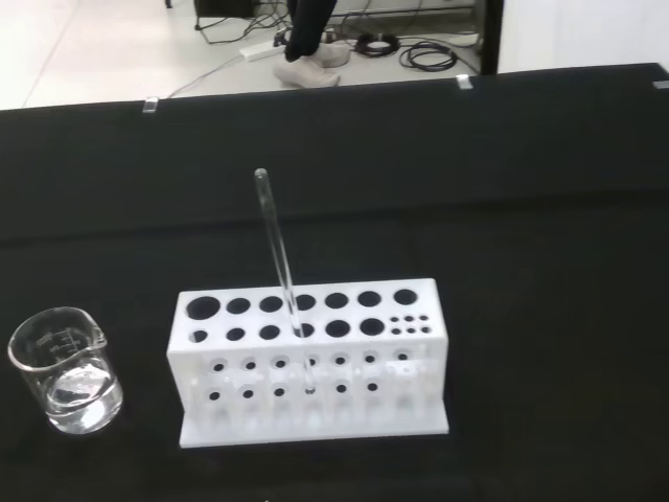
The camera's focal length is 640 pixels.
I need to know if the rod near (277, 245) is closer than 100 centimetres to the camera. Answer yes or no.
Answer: yes
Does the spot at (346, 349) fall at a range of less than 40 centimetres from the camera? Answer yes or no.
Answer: no
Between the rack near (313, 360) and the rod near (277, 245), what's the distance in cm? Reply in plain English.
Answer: 11.4 centimetres or so.
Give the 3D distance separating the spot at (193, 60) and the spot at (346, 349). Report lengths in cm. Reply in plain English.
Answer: Approximately 244.3 centimetres.
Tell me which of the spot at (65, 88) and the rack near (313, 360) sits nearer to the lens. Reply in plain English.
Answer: Closer: the rack near (313, 360)
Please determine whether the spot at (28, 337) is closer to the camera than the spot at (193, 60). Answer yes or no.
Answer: yes
